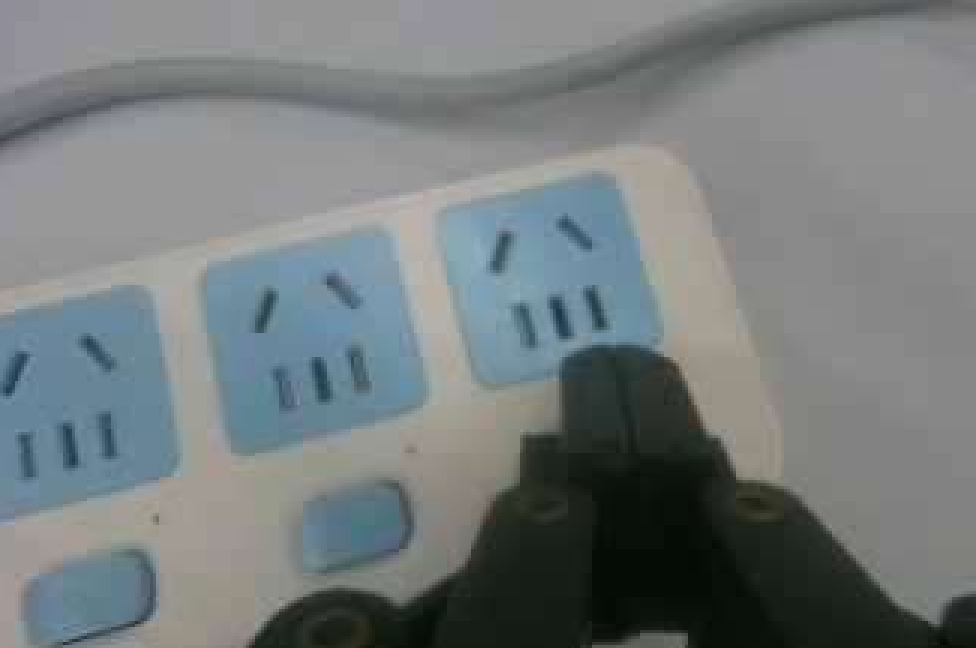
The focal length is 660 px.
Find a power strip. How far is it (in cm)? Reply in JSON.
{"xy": [229, 418], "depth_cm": 10.8}
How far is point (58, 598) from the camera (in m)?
0.101
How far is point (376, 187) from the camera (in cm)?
14.9
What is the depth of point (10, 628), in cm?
10.1
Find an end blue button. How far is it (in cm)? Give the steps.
Pixel: (94, 598)
Endpoints: (25, 616), (152, 580)
Span in pixels = sqrt((152 - 25)^2 + (616 - 580)^2) = 132 px
Actual span ≈ 1.9 cm
Distance = focal length * actual span / span in pixels = 660 * 1.9 / 132 = 9.5 cm
